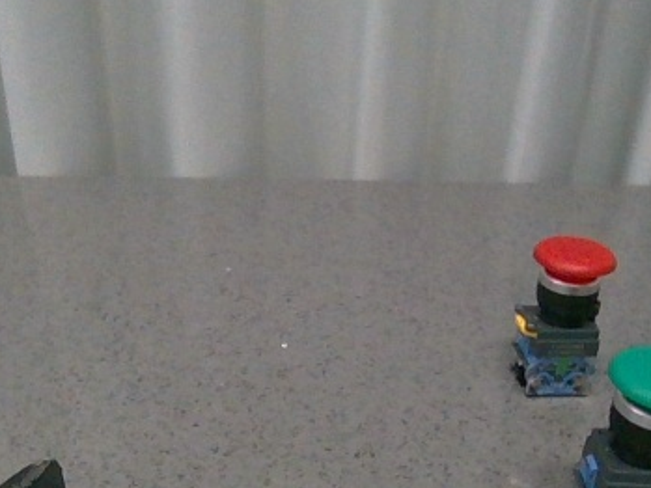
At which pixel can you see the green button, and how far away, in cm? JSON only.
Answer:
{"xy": [648, 447], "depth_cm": 26.7}

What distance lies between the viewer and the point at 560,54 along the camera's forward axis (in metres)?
0.653

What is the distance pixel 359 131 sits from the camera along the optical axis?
0.666 m

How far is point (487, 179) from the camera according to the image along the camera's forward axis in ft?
2.286

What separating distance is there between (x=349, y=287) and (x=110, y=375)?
169 millimetres

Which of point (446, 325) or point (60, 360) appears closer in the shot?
point (60, 360)

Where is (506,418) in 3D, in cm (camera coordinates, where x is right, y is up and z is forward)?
(8.9, -8.6, 36.4)

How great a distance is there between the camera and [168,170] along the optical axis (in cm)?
68.3

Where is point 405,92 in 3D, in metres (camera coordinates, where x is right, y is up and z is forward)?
(0.068, 0.129, 0.661)

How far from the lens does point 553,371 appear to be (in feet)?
1.236

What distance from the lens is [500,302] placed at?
477 mm

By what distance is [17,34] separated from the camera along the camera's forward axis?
62.3 cm

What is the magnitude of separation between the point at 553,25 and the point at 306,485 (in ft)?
1.549

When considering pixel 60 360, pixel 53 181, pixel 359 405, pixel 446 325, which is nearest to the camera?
pixel 359 405

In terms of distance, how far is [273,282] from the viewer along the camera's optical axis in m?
0.491

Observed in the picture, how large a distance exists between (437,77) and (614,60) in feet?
0.509

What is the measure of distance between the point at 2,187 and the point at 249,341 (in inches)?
13.33

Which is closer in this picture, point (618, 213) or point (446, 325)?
point (446, 325)
